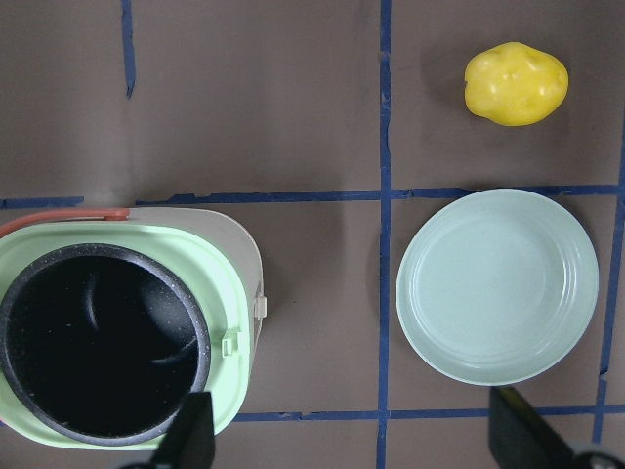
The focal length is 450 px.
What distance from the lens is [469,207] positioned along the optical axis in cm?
43.9

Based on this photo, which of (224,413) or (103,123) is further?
(103,123)

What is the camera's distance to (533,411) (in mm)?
129

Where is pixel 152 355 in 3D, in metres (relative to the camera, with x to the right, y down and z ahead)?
(-0.145, 0.108, 0.395)

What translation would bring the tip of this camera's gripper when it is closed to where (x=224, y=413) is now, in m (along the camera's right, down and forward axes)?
(-0.075, 0.063, 0.146)

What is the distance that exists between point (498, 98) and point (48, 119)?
42.3 cm

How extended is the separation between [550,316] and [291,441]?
30.7cm

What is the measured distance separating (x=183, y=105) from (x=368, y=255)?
9.28 inches

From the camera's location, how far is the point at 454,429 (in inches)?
19.52

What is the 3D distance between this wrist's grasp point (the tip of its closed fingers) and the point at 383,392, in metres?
0.352

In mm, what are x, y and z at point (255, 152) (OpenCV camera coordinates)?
(-62, -77, 444)

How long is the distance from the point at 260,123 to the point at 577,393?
0.444 m

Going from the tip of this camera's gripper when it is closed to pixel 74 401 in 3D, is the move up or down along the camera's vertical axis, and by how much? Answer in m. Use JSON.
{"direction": "down", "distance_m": 0.060}

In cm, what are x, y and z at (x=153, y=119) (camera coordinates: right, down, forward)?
(-16.0, -10.9, 43.8)

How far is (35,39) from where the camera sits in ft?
1.395

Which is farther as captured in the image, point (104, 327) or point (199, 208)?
point (199, 208)

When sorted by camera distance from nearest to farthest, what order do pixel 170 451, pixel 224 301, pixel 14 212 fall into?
pixel 170 451 < pixel 224 301 < pixel 14 212

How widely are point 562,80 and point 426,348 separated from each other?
0.917ft

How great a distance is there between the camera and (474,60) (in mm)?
401

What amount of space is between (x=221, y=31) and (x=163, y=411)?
0.333m

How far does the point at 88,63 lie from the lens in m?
0.429

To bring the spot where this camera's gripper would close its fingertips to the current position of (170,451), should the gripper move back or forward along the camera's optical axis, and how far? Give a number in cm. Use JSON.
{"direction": "back", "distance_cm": 4.8}

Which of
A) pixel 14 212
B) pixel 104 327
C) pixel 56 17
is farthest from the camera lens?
pixel 14 212

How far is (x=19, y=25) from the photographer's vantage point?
0.423 metres

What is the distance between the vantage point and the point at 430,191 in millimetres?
451

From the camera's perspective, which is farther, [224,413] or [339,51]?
[339,51]

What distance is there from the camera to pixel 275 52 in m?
0.428
